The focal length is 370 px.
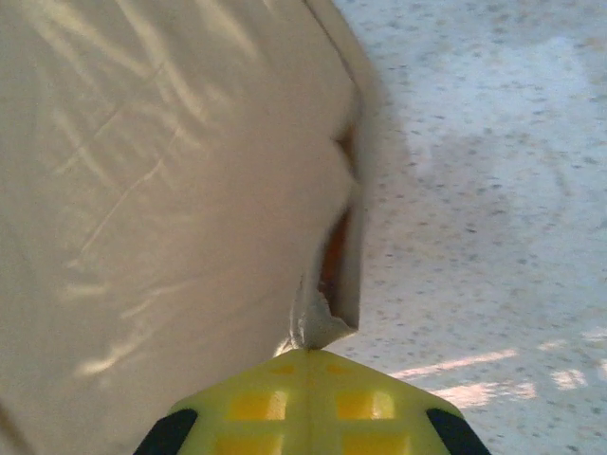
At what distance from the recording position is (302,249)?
200 millimetres

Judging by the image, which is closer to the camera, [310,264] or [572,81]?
[572,81]

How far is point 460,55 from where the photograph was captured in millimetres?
159

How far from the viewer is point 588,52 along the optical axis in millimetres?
143

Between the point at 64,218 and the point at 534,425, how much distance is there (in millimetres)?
302

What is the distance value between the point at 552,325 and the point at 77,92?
0.951ft

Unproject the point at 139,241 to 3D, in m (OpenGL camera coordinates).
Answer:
(-0.104, -0.006, -0.234)

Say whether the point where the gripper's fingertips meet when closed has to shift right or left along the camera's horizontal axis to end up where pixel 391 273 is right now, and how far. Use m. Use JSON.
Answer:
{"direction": "right", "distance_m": 0.043}

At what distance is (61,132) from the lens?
0.237m

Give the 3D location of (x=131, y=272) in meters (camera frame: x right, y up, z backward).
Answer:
(-0.113, -0.027, -0.242)

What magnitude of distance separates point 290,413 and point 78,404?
296mm

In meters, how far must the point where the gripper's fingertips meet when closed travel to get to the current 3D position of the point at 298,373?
0.017

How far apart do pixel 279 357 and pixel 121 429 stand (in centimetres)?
26.5

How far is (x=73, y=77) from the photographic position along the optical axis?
0.740ft

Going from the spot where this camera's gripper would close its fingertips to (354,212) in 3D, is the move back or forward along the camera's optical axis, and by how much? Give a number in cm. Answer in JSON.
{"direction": "forward", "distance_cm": 9.5}

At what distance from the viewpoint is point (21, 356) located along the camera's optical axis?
0.284 meters

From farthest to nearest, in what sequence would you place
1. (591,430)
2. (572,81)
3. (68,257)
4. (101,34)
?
(68,257) > (101,34) > (591,430) > (572,81)

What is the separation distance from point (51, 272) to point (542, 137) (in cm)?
30.9

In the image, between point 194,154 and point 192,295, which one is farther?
point 192,295

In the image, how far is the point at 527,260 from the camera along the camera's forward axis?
0.165m

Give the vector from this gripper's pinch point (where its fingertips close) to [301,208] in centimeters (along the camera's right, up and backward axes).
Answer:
(-0.3, 4.7, -10.2)

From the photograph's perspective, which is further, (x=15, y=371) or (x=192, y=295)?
(x=15, y=371)

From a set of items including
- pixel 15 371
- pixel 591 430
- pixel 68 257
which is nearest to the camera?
pixel 591 430

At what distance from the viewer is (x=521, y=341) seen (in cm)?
17.2

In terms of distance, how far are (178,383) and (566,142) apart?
0.854 ft

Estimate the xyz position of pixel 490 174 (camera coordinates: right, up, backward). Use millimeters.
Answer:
(82, 25, -164)

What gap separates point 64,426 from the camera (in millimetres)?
288
